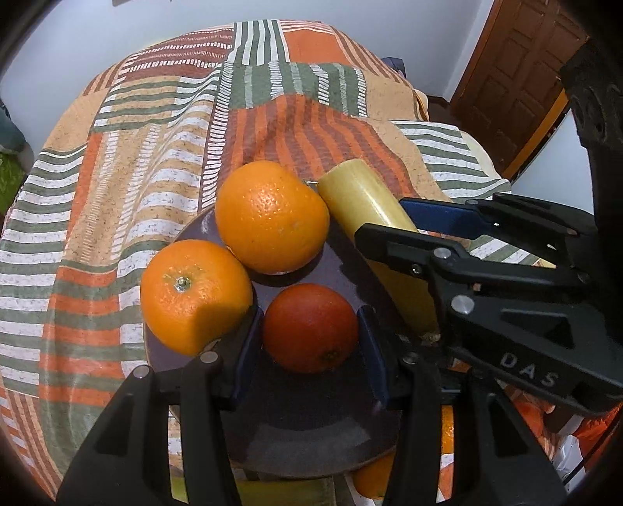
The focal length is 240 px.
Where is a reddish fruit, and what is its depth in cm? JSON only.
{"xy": [310, 324], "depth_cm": 9.6}
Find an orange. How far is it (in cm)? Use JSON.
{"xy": [271, 220], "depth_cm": 11.0}
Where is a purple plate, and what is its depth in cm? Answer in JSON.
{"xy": [295, 426], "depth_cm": 10.6}
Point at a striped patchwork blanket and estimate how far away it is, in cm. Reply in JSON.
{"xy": [143, 150], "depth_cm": 19.8}
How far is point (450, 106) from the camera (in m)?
1.54
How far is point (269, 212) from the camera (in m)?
0.11
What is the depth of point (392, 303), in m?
0.15
